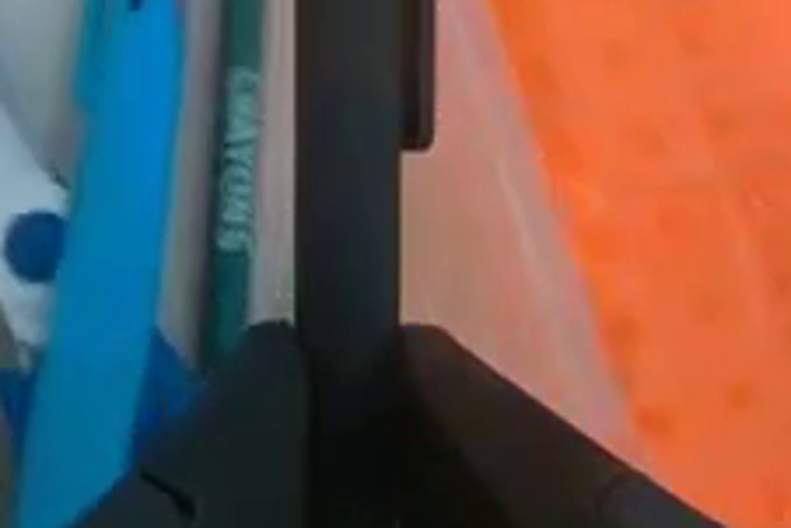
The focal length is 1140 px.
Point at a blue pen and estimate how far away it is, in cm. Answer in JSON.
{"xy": [89, 396], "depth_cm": 14.8}
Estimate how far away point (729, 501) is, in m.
0.20
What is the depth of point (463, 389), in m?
0.09
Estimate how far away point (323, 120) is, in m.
0.10
